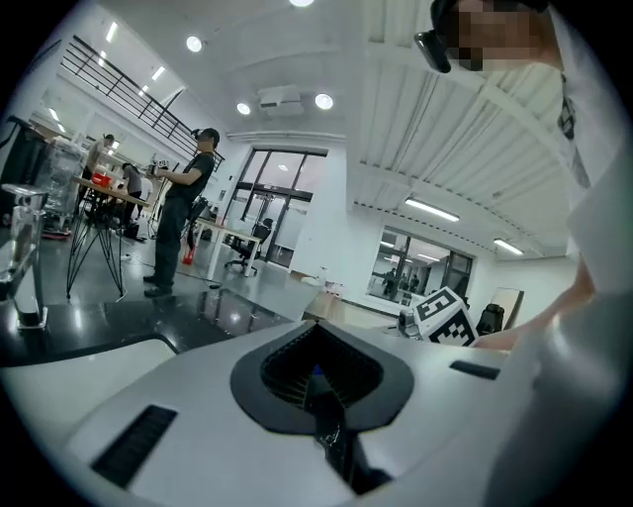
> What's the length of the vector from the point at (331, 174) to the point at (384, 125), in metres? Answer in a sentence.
It comes to 3.21 meters.
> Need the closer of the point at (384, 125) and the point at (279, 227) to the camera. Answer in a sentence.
It's the point at (384, 125).
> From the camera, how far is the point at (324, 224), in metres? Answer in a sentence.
It's roughly 4.51 meters from the lens.
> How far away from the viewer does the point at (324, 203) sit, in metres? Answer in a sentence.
The camera is 4.56 meters from the point at (324, 203).
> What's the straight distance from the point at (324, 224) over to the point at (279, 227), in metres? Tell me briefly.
Just about 1.67 meters.
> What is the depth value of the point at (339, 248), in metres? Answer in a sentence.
I'd estimate 4.38 meters.
